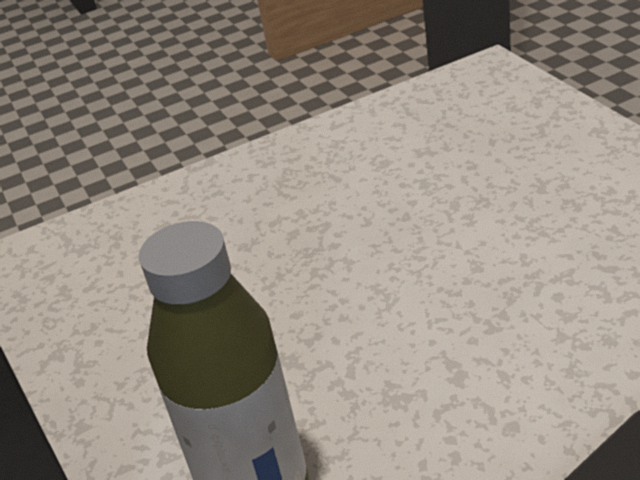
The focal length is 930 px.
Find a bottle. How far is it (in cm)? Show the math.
Pixel: (217, 361)
Endpoints: (154, 373), (275, 343)
Apparent size = √((275 - 154)² + (373 - 343)²) = 125 px
Physical size ≈ 4.6 cm
Distance = focal length · physical size / apparent size = 930 · 4.6 / 125 = 34.2 cm
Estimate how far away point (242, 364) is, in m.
0.331
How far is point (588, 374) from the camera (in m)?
0.433
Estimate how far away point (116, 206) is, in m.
0.606
